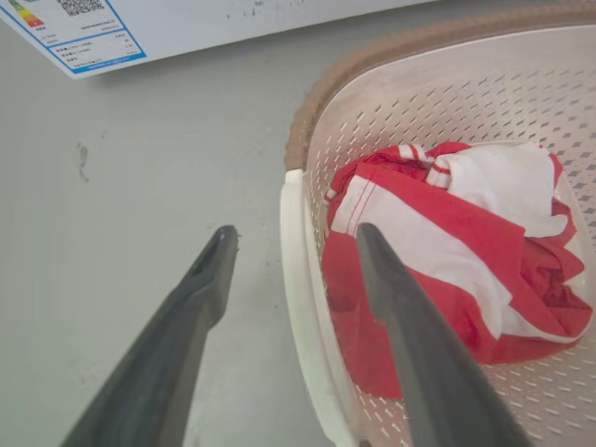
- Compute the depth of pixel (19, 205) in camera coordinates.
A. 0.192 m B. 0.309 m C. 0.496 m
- B. 0.309 m
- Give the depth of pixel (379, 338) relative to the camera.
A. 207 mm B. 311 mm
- A. 207 mm
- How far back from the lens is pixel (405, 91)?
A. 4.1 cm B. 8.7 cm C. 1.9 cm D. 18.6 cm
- D. 18.6 cm
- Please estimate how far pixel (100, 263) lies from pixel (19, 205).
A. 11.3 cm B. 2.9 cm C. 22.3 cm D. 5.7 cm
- A. 11.3 cm
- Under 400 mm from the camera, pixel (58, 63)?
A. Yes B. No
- A. Yes
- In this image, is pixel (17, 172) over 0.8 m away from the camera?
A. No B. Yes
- A. No
